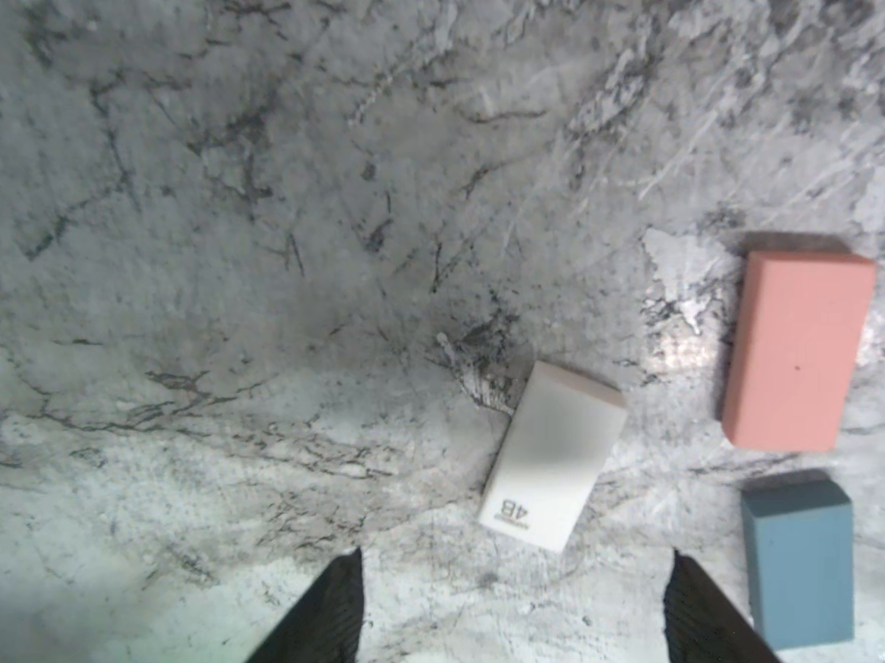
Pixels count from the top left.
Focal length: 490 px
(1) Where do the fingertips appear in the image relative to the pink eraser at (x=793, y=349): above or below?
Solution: below
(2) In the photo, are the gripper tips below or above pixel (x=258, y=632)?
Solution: above
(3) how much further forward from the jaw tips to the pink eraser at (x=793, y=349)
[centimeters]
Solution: 3.3
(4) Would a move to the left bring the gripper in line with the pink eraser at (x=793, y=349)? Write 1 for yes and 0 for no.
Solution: 0
